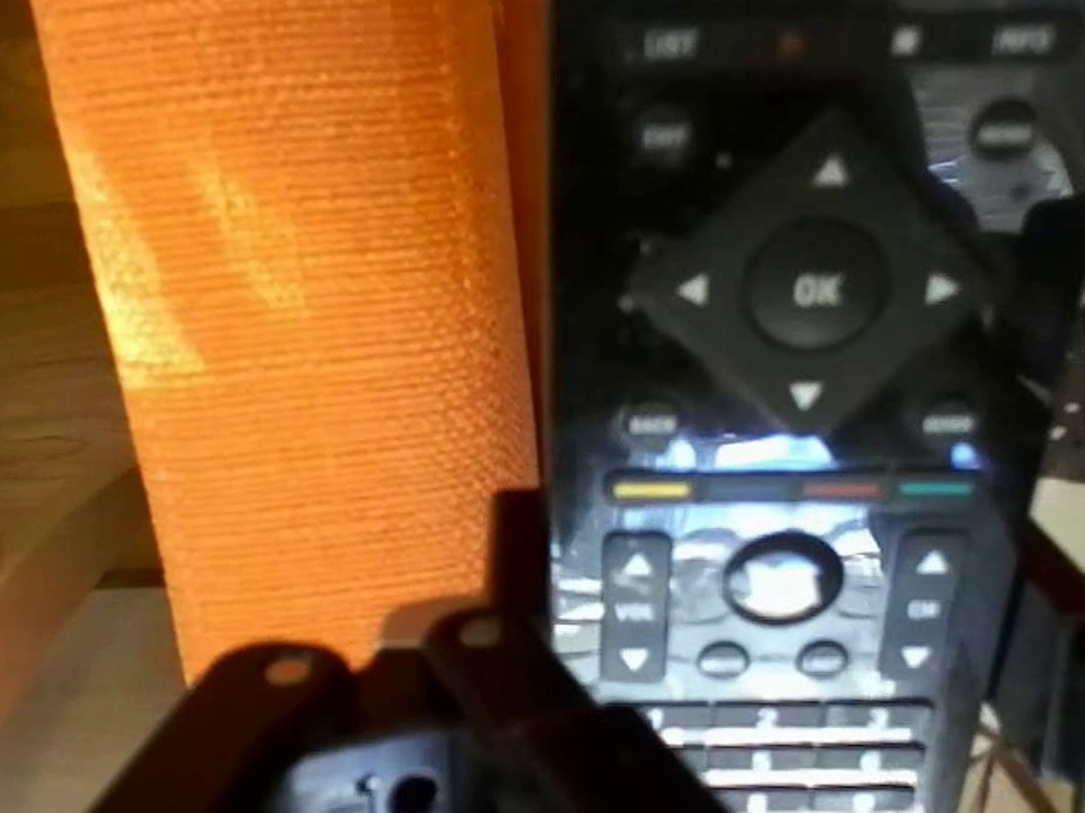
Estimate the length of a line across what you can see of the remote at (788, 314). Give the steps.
Actual size: about 5.5 cm
Edge pixels: (552, 314), (1072, 314)
Apparent size = 1072 - 552 = 520 px
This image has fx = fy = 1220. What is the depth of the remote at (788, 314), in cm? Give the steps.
Distance from the camera = focal length * actual size / apparent size = 1220 * 5.5 / 520 = 12.9 cm
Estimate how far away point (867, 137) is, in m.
0.119
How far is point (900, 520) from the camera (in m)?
0.140
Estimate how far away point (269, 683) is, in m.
0.111
